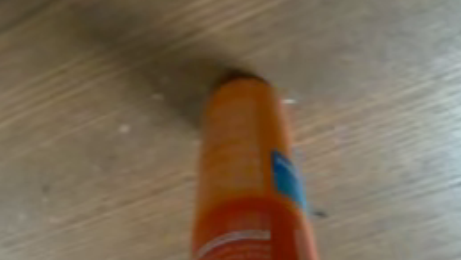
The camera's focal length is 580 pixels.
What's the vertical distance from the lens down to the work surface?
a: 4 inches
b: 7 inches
b
